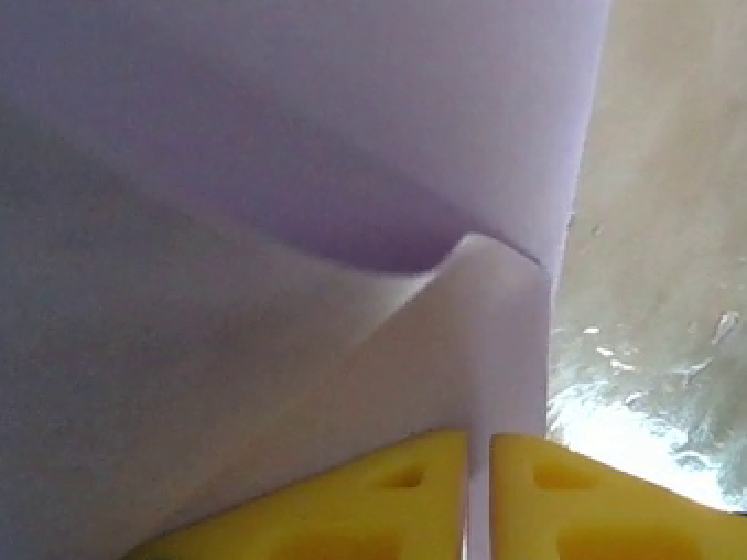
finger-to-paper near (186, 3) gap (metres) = 0.063
